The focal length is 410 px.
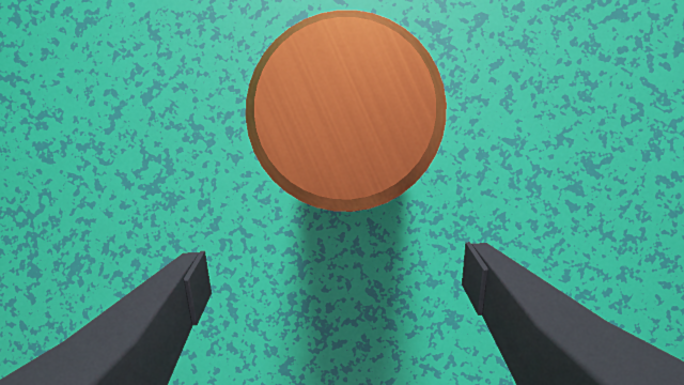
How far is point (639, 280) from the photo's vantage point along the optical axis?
246mm

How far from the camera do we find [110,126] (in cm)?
26.1

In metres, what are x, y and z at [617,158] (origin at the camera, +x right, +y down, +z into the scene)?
(0.163, -0.020, 0.246)

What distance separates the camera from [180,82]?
0.849 feet

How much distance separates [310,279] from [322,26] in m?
0.163

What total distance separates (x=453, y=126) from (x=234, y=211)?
0.144 meters

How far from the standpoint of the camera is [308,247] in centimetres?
25.5

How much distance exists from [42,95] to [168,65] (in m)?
0.084

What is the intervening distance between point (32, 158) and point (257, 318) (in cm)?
17.5

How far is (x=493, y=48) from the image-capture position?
25.0 cm

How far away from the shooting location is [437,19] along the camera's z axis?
0.251m

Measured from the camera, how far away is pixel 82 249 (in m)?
0.262

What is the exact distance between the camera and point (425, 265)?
0.252 metres

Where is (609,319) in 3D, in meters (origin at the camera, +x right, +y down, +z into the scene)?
(0.159, 0.075, 0.246)
